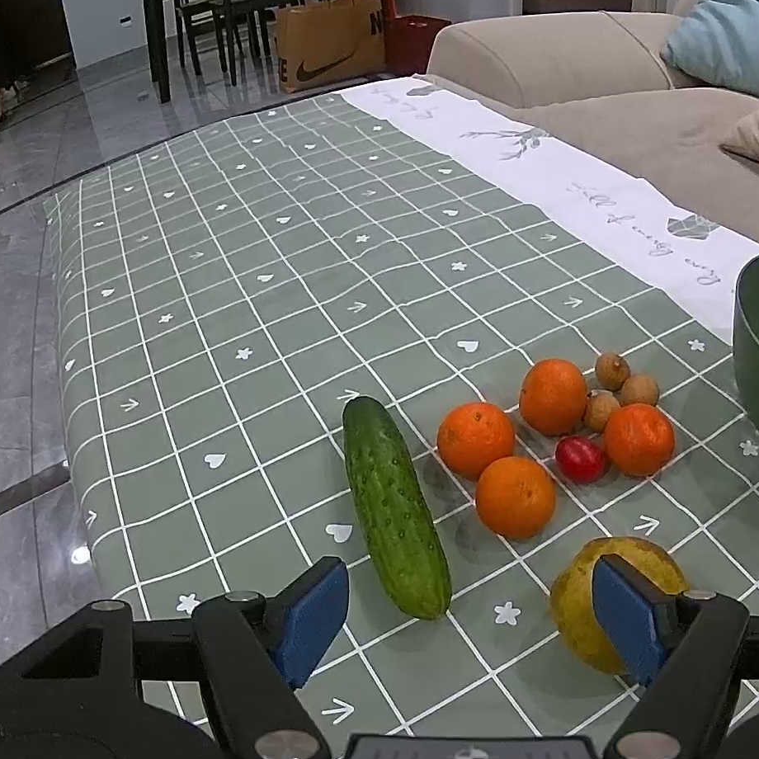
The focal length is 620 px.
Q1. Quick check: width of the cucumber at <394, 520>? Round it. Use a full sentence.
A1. In reality, the cucumber at <394, 520> is 4cm wide.

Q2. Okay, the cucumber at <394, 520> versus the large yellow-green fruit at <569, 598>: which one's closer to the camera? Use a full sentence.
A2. Comparing how far the cucumber at <394, 520> and the large yellow-green fruit at <569, 598> are from the camera, the nearer is the large yellow-green fruit.

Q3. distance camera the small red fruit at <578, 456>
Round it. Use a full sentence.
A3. Seen from the camera, the small red fruit at <578, 456> lies at a depth of 35cm.

